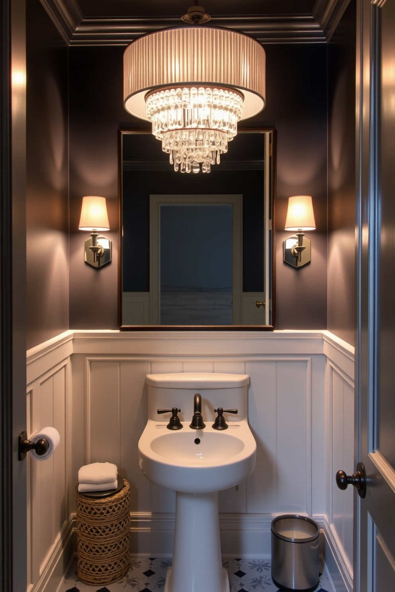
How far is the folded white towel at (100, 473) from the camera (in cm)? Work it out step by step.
Opposite edges: (78, 473), (117, 472)
True size ~ 17.4 cm
Size in pixels = sqrt((117 - 78)**2 + (473 - 472)**2) = 39 px
Focal length ~ 500 px
Distance from the camera = focal length * true size / size in pixels = 500 * 17.4 / 39 = 223.1 cm
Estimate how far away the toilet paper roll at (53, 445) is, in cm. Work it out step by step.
Opposite edges: (44, 427), (44, 460)
True size ~ 10.0 cm
Size in pixels = 460 - 427 = 33 px
Distance from the camera = focal length * true size / size in pixels = 500 * 10.0 / 33 = 151.5 cm
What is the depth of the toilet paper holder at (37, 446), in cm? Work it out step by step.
Opposite edges: (18, 445), (49, 445)
True size ~ 6.3 cm
Size in pixels = 49 - 18 = 31 px
Distance from the camera = focal length * true size / size in pixels = 500 * 6.3 / 31 = 101.6 cm
